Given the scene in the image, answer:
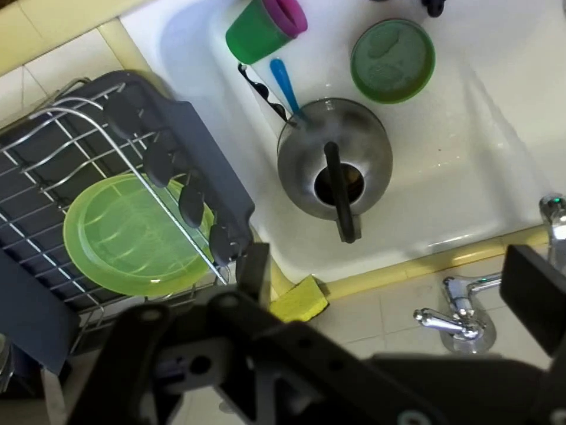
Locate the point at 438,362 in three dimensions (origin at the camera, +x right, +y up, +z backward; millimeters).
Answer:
(34, -33, -93)

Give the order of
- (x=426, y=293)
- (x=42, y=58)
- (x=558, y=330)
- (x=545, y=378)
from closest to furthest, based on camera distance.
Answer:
(x=545, y=378) < (x=558, y=330) < (x=42, y=58) < (x=426, y=293)

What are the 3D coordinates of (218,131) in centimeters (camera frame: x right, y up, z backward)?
(-9.1, 11.5, -62.0)

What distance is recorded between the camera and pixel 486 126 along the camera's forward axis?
710 millimetres

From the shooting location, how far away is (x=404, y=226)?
72.3 cm

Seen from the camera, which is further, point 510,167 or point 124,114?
point 510,167

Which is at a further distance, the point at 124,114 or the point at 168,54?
the point at 168,54

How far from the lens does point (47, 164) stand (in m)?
0.539

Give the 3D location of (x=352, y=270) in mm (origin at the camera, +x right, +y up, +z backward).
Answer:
(119, -98, -732)

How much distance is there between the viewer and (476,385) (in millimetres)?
86

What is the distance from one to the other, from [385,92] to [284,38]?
0.174m

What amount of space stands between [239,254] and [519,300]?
1.664 ft

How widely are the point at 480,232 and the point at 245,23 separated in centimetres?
47.0

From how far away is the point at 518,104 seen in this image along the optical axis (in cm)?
68.4

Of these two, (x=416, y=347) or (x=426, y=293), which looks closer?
(x=416, y=347)

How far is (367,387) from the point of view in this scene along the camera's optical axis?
0.075m

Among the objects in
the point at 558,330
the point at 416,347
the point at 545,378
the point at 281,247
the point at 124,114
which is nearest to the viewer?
the point at 545,378

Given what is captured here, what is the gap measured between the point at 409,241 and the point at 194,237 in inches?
14.27

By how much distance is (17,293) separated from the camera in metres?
0.621

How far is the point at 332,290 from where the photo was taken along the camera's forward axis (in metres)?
0.739

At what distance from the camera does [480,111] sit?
69.7 centimetres

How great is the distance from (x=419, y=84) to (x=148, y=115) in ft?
1.272

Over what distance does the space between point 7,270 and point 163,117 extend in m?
0.321
